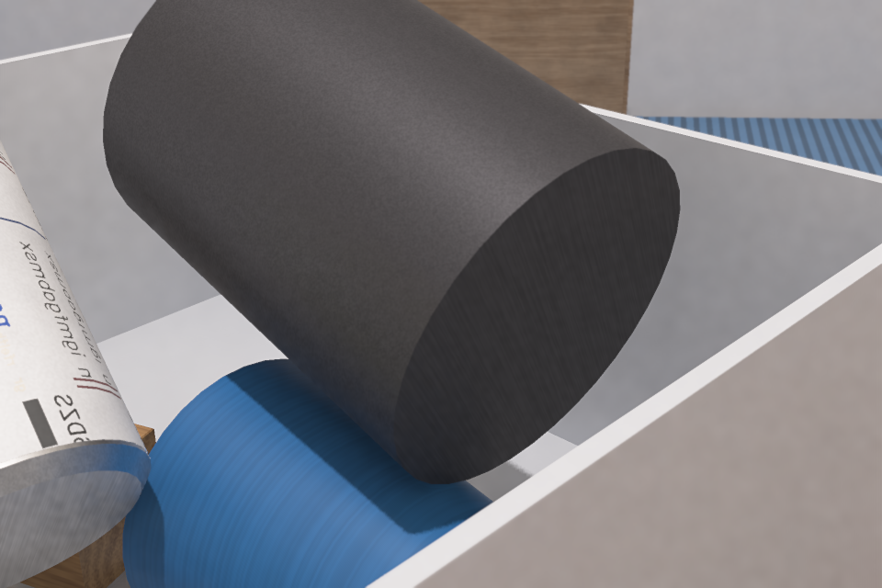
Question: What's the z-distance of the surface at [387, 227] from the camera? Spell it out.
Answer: twenty-three centimetres

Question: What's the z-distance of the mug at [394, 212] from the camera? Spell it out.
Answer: twenty-three centimetres

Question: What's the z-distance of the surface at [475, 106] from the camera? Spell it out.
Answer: twenty-four centimetres

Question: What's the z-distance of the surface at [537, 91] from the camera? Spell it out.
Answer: twenty-five centimetres

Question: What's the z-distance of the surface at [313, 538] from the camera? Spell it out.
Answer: twenty-five centimetres

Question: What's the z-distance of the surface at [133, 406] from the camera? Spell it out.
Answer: forty-two centimetres

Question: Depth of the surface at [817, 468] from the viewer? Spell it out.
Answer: twenty-six centimetres

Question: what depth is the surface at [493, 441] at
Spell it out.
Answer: twenty-seven centimetres

